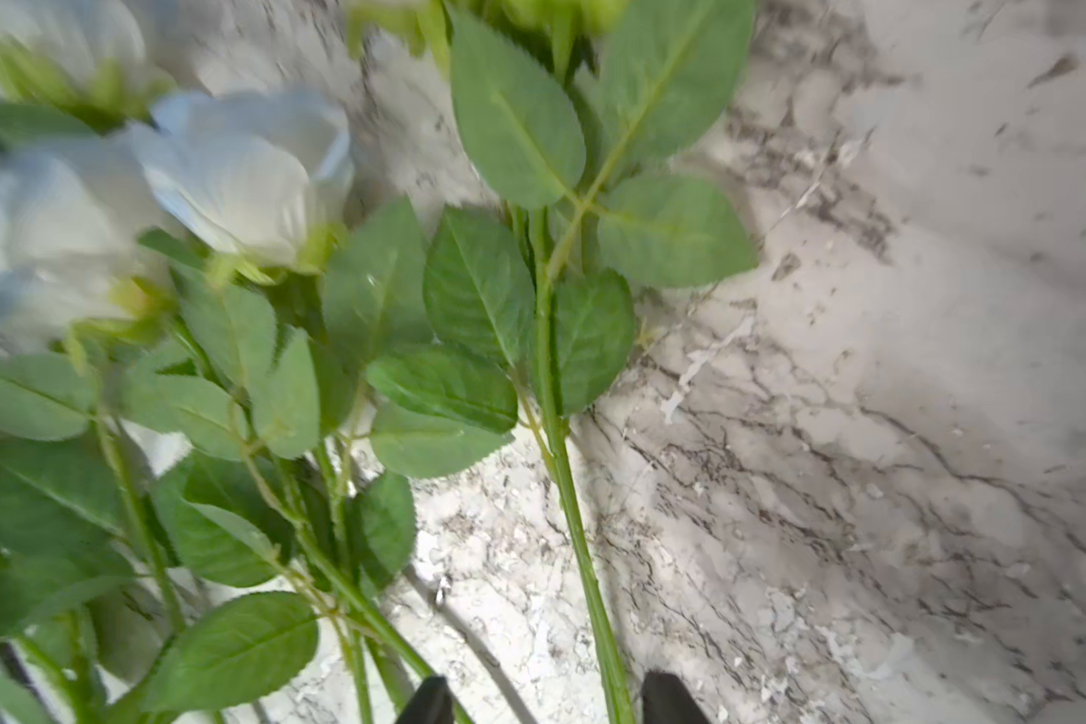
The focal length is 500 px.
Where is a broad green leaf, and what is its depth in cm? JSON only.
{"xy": [249, 646], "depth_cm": 17.4}
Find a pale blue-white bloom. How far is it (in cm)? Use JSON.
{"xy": [245, 160], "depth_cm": 14.8}
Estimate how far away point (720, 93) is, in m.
0.126
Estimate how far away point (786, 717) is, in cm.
16.7
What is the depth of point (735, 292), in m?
0.175
